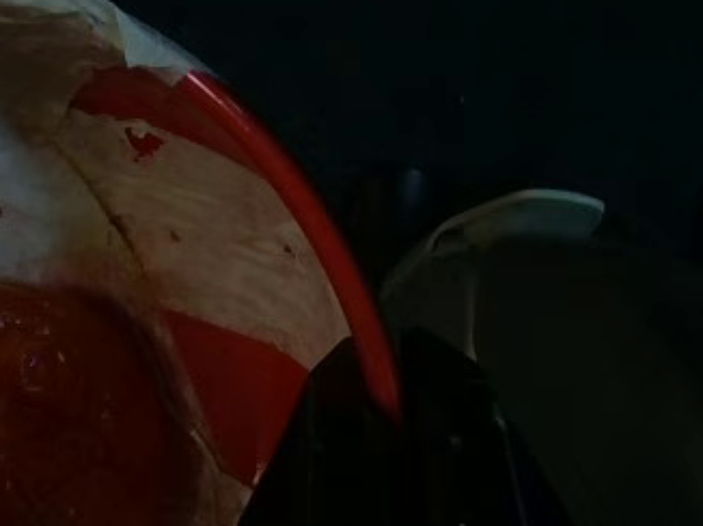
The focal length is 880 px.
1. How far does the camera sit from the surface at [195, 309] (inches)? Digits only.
5.5
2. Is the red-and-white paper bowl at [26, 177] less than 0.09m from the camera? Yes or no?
No
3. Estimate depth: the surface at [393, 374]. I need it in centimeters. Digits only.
8.3
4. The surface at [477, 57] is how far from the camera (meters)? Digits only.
0.558
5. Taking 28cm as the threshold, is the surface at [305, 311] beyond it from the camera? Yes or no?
No
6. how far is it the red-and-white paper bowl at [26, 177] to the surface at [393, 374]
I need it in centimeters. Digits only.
7.8
